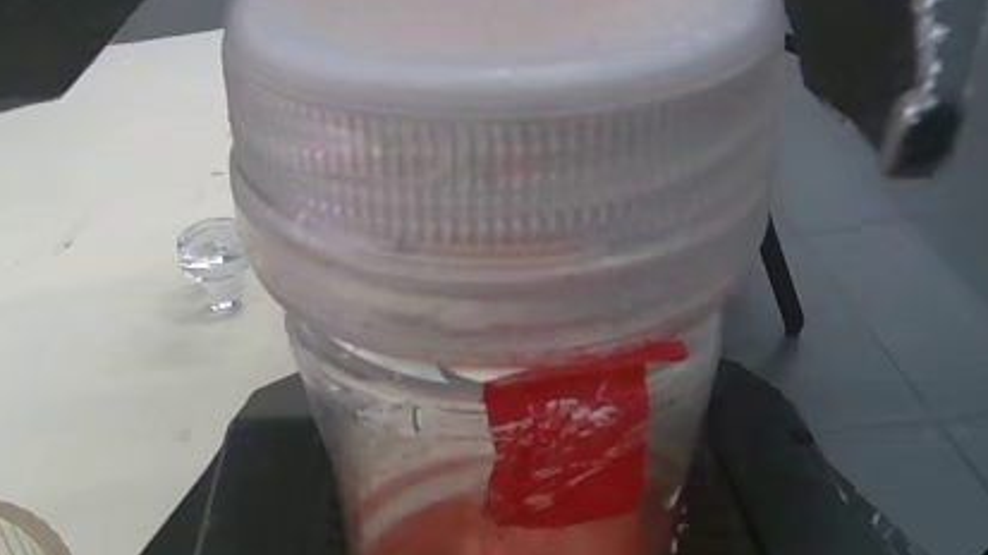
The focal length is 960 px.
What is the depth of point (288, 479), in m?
0.07
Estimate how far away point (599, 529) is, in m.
0.07
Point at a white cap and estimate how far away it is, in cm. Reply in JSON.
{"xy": [505, 149], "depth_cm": 5.0}
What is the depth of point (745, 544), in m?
0.06
